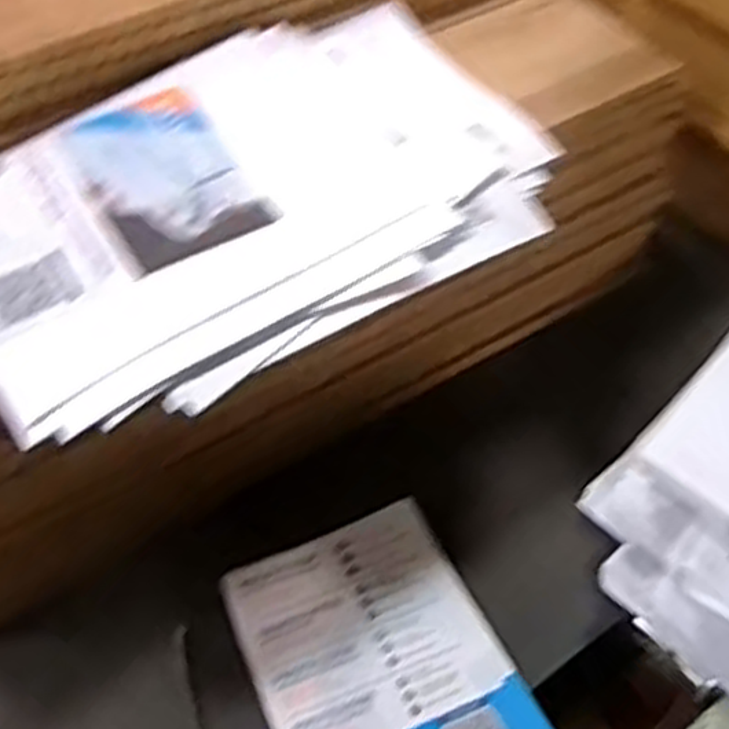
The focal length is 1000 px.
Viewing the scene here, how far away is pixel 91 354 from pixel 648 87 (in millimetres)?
475

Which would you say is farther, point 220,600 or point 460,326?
point 460,326

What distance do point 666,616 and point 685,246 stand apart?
50.8cm

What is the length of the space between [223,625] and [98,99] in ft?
1.26

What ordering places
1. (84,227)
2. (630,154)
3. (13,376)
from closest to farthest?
1. (13,376)
2. (84,227)
3. (630,154)

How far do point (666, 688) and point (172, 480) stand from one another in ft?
1.82

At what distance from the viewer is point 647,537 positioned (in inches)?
25.17

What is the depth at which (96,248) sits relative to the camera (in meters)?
0.66

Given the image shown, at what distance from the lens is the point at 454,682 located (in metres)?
0.67

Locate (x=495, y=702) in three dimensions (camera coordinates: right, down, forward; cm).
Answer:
(8.8, 22.6, 65.7)

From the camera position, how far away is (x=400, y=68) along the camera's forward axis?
0.78 meters

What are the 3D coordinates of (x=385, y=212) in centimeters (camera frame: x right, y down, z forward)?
(1.5, -10.1, 66.6)

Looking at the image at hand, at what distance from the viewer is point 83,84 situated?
729 millimetres

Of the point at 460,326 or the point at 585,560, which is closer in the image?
the point at 585,560

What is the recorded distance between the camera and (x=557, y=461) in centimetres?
80.3

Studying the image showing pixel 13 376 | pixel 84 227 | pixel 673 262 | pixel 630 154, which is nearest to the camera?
pixel 13 376

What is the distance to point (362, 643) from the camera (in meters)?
0.70

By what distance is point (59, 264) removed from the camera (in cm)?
65.4

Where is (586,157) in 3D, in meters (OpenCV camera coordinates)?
(0.179, -0.167, 0.794)

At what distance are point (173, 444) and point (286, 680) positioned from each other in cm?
18.2

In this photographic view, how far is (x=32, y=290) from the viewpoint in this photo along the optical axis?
64.1 cm

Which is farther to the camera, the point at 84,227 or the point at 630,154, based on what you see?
the point at 630,154
